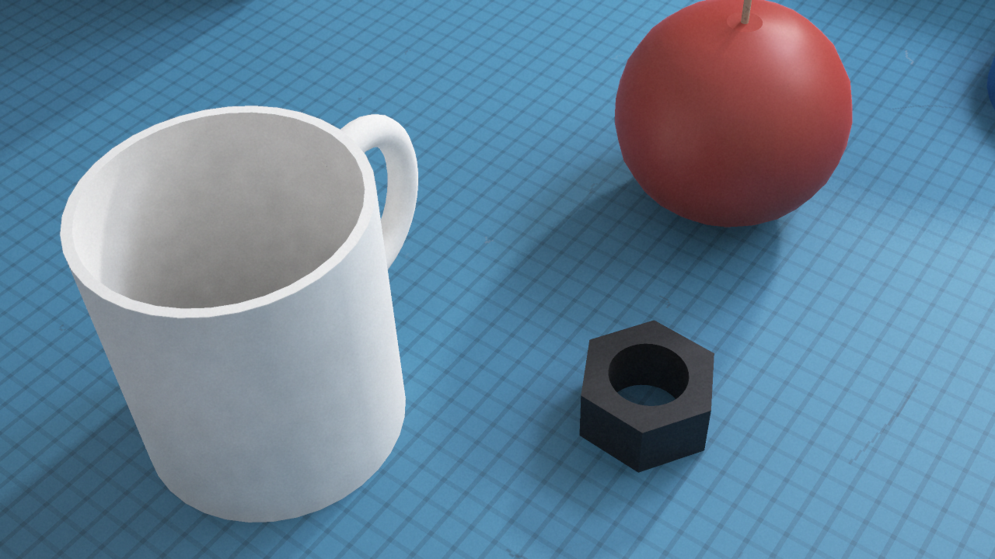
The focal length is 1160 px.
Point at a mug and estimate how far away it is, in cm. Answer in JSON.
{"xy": [275, 361], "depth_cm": 29.4}
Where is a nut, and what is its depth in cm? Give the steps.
Position in the image: (656, 367)
Opposite edges: (642, 471), (650, 320)
Size in the image = √((650 - 642)² + (471 - 320)²) = 151 px
Real size ≈ 4.8 cm
Distance = focal length · real size / size in the image = 1160 · 4.8 / 151 = 36.9 cm
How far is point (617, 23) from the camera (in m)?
0.515
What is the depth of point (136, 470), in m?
0.356
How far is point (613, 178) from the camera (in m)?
0.443
